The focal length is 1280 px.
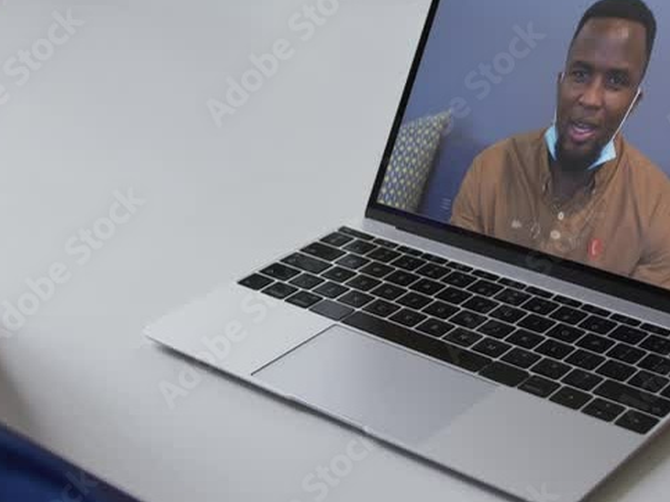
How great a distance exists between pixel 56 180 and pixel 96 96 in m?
0.22

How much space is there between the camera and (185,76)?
53.4 inches

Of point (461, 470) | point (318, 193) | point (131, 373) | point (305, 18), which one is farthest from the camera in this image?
point (305, 18)

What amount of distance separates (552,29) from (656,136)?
0.38 ft

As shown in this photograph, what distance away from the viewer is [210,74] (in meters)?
1.36

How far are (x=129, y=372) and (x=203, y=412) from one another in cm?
7

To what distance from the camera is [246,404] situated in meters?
0.78

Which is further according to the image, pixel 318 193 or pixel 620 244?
pixel 318 193

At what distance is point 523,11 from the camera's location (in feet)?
3.08

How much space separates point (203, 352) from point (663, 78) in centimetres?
36

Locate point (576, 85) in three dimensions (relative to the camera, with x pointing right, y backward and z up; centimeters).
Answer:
(17, -90, 12)

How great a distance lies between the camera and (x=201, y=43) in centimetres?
146

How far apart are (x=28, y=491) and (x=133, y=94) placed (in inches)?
34.9

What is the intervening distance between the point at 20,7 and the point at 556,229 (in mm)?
946

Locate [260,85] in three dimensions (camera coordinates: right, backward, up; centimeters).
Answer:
(-8, -133, 17)

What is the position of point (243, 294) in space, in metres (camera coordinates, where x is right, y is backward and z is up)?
(-0.06, -0.89, -0.03)

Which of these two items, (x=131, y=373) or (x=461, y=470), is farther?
(x=131, y=373)

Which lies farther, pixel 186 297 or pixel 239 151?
pixel 239 151

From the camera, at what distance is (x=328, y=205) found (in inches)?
41.0

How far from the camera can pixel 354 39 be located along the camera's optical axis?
145 centimetres

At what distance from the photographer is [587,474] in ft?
2.23

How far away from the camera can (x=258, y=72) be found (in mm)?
1359

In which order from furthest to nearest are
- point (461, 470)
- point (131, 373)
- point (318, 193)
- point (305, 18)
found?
1. point (305, 18)
2. point (318, 193)
3. point (131, 373)
4. point (461, 470)
